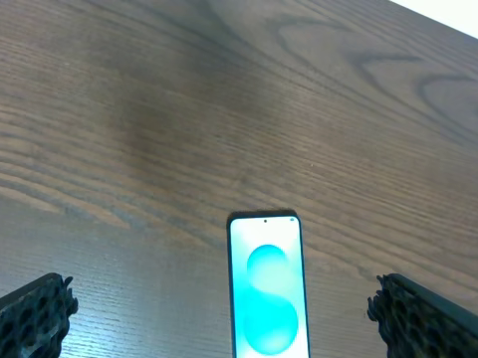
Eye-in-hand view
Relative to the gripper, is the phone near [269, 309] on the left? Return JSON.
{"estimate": false}

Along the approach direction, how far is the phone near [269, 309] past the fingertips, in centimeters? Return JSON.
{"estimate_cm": 14.9}

